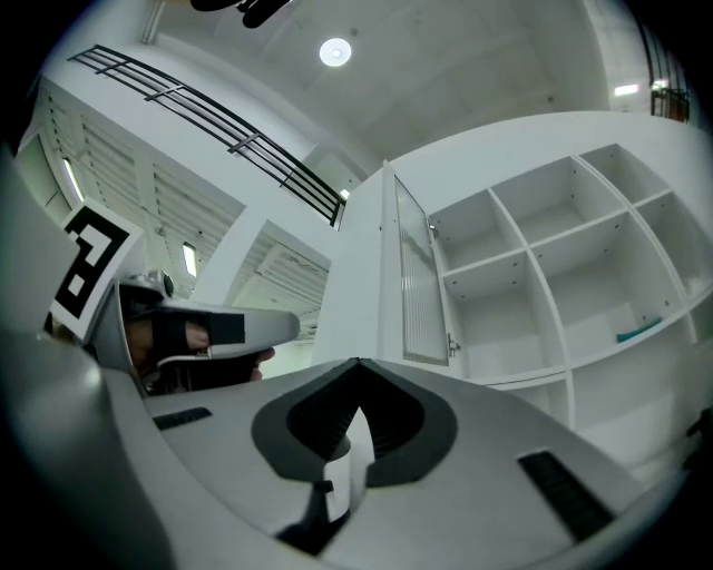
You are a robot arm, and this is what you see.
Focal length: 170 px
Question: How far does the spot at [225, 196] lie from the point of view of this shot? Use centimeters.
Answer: The depth is 118.8 cm.

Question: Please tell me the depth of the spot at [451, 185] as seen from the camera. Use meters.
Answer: The spot at [451, 185] sits about 1.036 m away.

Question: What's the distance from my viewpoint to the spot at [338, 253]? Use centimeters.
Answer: 185.5 cm from the camera.

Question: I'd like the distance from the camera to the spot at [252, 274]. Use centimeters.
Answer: Estimated at 268.9 cm.

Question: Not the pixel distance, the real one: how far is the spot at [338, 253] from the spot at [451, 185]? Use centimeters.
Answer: approx 127.7 cm

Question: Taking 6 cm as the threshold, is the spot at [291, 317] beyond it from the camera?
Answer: yes

